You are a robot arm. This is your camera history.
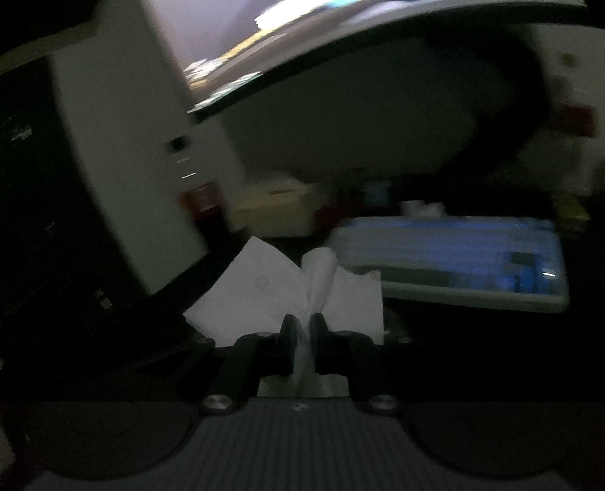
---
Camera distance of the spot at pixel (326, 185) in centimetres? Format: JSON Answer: {"value_cm": 62.6}
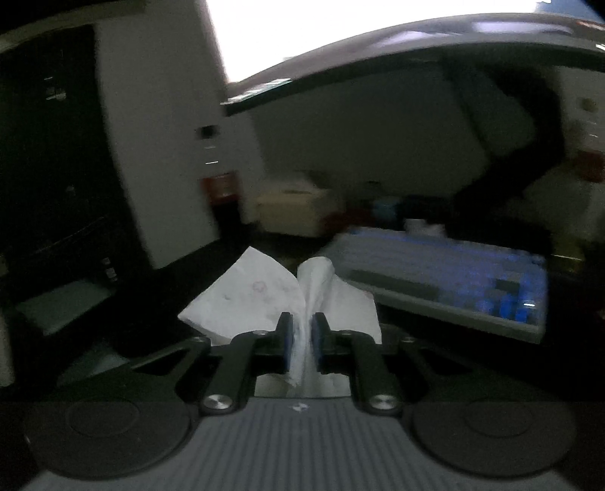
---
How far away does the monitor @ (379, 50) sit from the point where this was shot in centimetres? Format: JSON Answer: {"value_cm": 22.1}
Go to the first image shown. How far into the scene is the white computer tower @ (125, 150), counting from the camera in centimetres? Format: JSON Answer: {"value_cm": 91.3}
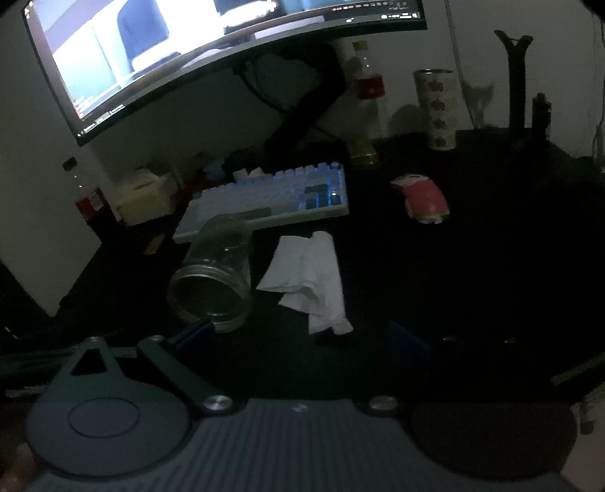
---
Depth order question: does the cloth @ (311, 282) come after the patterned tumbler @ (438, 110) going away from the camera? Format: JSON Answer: {"value": false}
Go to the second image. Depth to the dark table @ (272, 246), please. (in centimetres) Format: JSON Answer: {"value_cm": 52.5}
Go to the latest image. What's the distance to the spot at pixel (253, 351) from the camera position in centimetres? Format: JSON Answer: {"value_cm": 27.9}
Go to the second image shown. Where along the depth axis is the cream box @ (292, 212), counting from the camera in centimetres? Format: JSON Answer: {"value_cm": 53.6}
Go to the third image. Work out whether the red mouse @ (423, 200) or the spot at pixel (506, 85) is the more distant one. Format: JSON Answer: {"value": "spot at pixel (506, 85)"}
